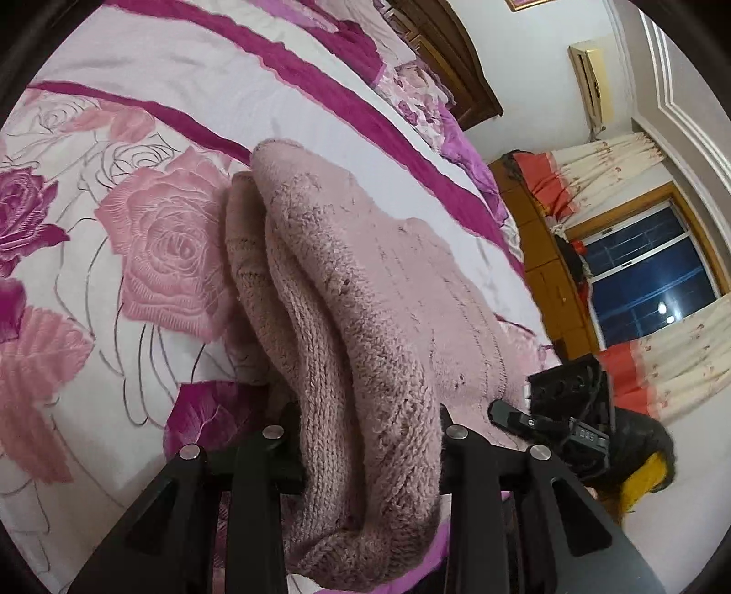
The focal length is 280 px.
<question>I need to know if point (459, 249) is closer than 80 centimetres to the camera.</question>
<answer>yes</answer>
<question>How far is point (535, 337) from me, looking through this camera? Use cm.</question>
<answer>Depth: 61.5 centimetres.</answer>
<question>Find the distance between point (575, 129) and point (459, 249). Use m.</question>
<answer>The distance is about 2.606 metres.</answer>
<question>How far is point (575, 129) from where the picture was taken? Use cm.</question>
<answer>Maybe 164.7 centimetres.</answer>
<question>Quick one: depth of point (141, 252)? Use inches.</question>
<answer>Its depth is about 3.8 inches.</answer>
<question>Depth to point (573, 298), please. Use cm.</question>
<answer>The camera is 148.5 centimetres from point (573, 298).</answer>
